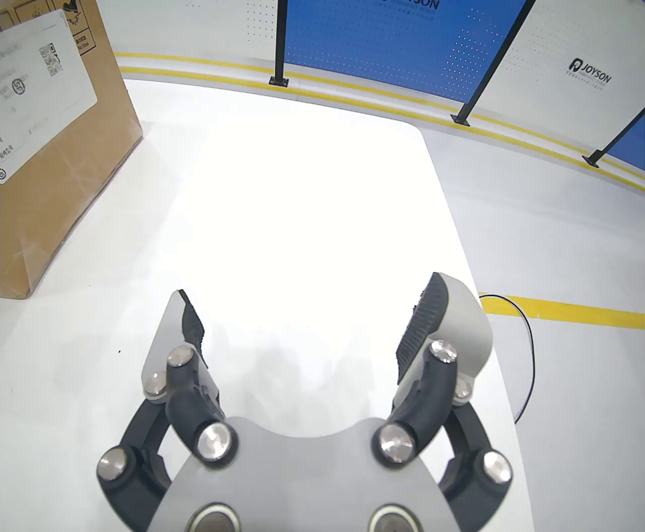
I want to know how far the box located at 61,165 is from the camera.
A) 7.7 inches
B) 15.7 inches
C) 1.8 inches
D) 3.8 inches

A) 7.7 inches

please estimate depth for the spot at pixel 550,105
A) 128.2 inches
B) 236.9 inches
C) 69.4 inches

C) 69.4 inches

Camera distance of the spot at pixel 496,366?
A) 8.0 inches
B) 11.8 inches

A) 8.0 inches

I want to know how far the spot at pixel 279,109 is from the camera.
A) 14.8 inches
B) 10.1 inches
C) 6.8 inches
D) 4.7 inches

A) 14.8 inches

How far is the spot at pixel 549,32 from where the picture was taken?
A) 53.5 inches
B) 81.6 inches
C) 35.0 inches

A) 53.5 inches

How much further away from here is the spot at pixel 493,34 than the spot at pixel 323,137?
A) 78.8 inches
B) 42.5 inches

B) 42.5 inches

